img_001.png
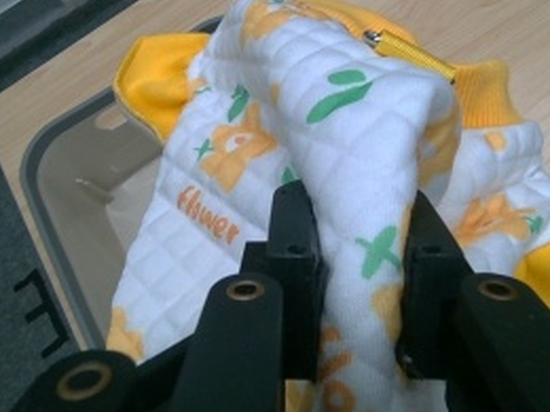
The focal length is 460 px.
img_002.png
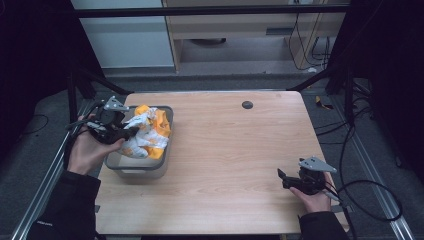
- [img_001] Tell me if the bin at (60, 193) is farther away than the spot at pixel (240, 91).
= Yes.
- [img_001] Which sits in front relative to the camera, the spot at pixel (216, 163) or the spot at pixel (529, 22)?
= spot at pixel (216, 163)
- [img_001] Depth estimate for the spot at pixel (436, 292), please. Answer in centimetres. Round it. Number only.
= 8
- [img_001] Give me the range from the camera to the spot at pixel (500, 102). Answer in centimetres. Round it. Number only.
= 16
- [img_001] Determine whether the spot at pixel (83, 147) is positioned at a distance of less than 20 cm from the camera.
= No.
